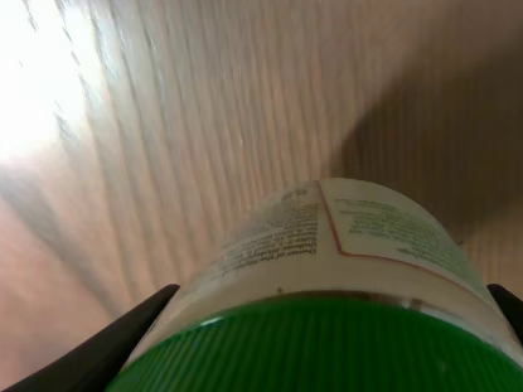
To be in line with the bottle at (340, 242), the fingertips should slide 4 mm right.
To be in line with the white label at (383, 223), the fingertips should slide 13 mm right.
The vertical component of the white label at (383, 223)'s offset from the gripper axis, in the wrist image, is 24 mm up.
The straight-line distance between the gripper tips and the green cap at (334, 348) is 44 mm.
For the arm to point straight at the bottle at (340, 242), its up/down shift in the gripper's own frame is 28 mm up.
